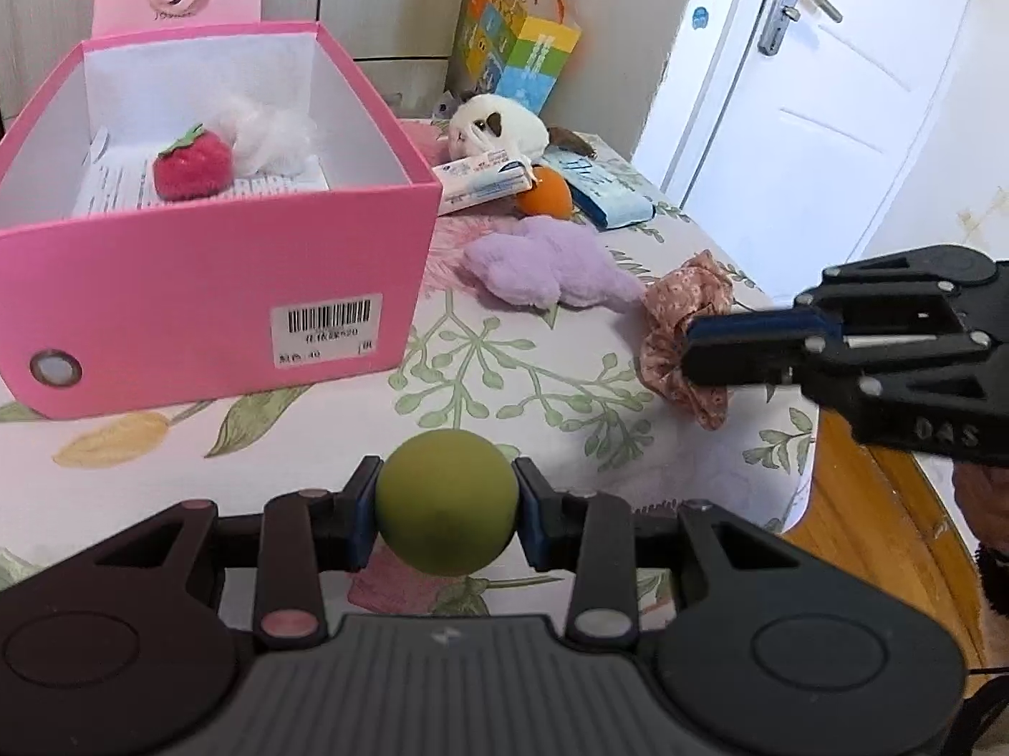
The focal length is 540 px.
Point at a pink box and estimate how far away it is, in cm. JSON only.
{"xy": [139, 304], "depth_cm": 18.4}
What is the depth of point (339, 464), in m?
0.230
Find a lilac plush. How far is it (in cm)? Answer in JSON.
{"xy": [545, 263], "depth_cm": 31.9}
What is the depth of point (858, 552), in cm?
96.8
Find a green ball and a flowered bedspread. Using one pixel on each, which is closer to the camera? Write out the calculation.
Green ball: at (445, 489), depth ≈ 11.2 cm
Flowered bedspread: at (549, 385), depth ≈ 28.9 cm
Comparison: 11.2 < 28.9
Closer: green ball
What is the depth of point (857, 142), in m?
0.845
